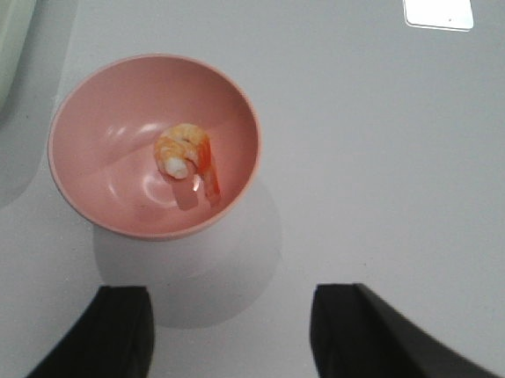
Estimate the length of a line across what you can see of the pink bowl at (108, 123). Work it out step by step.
Real size ≈ 13.3 cm
Opposite edges: (54, 120), (255, 171)
Size in pixels = √((255 − 54)² + (171 − 120)²) = 207 px
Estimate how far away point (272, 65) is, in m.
0.38
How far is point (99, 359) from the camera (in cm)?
8.7
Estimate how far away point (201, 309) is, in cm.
29.8
